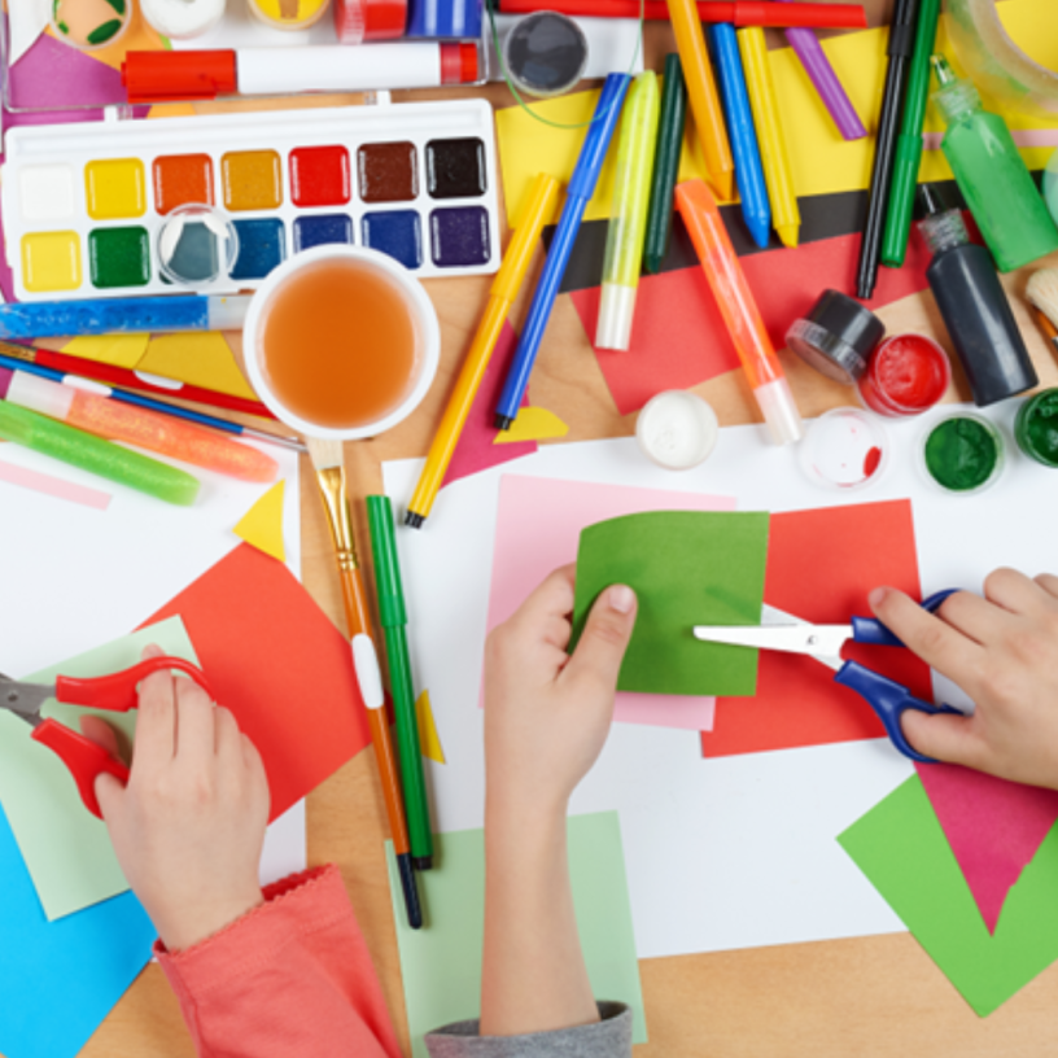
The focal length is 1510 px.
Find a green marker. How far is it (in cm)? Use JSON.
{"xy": [401, 677], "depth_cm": 58.5}
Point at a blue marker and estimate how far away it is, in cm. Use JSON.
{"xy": [563, 243], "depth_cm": 58.8}
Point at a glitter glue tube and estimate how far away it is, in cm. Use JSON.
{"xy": [738, 310], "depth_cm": 59.0}
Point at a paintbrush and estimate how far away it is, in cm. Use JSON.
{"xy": [363, 655], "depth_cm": 58.1}
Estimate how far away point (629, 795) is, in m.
0.60
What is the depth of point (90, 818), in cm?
59.0
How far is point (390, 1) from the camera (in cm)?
56.8
